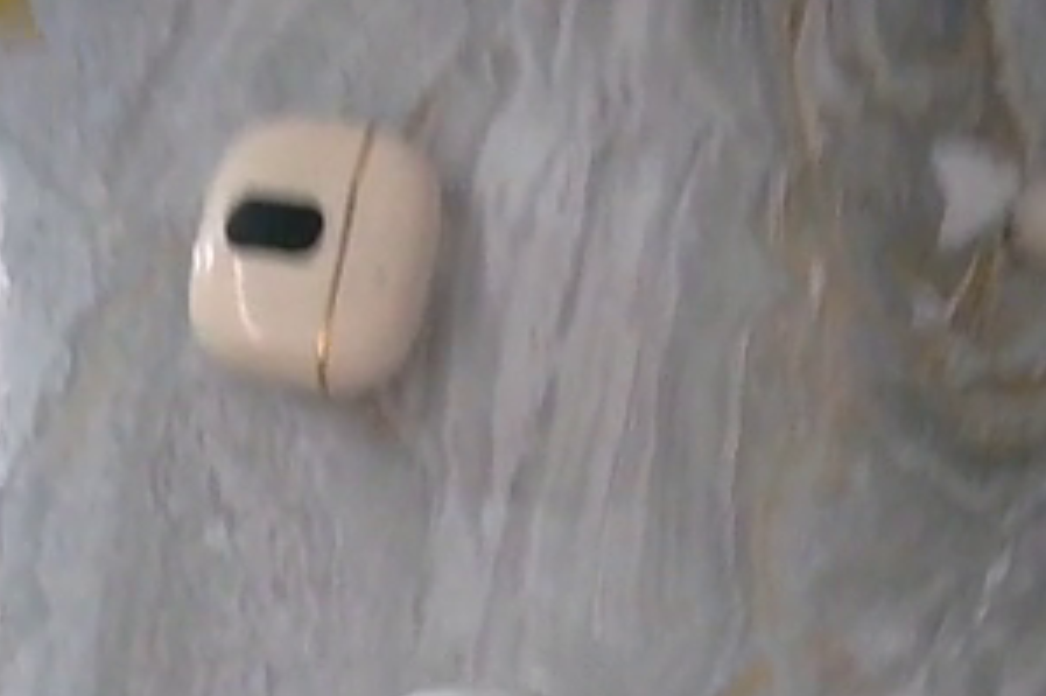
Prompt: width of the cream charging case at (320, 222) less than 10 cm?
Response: yes

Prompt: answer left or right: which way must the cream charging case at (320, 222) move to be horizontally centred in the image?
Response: right

